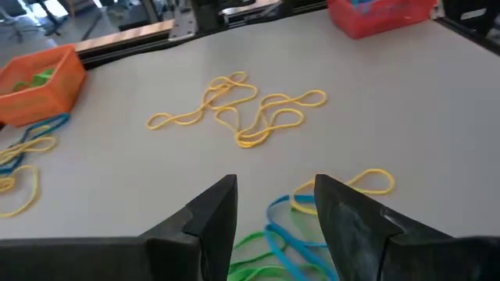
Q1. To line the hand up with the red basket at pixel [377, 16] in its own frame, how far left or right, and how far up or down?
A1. Right: 176 mm, up: 106 mm

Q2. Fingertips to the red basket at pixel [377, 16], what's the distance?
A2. About 382 mm

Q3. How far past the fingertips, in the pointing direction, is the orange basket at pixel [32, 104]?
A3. About 269 mm

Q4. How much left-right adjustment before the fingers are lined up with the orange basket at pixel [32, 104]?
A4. Left: 336 mm

